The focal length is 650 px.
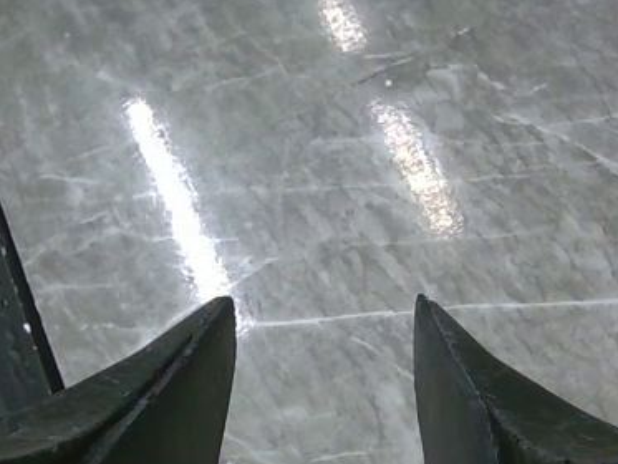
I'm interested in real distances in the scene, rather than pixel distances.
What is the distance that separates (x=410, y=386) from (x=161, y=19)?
0.282 m

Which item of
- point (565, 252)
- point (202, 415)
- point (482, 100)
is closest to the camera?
point (202, 415)

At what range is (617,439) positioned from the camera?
0.070m

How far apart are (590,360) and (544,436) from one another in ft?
1.006

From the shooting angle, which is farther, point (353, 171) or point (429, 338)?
point (353, 171)

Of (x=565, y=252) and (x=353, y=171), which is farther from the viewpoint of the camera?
(x=353, y=171)

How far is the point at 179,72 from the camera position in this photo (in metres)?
0.422

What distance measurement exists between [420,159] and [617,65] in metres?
0.129

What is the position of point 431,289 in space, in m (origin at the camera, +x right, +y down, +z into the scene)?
(0.070, 0.033, 0.368)

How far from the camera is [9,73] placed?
443 millimetres

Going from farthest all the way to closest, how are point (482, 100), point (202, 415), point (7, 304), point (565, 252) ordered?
point (7, 304) → point (482, 100) → point (565, 252) → point (202, 415)

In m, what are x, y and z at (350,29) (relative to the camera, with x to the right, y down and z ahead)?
(0.026, -0.127, 0.407)

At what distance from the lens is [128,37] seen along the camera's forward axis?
0.433m

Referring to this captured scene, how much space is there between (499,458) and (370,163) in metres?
0.333

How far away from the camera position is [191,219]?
1.316 ft

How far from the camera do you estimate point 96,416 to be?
8.3 cm

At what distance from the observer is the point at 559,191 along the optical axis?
0.366 m

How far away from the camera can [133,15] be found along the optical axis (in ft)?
1.428

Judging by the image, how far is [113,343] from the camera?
39.5 centimetres

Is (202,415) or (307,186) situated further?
(307,186)

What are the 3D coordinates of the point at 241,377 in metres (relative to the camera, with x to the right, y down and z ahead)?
(-0.039, 0.083, 0.377)

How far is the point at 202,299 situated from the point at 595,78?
26.6cm

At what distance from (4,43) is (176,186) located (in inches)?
6.46
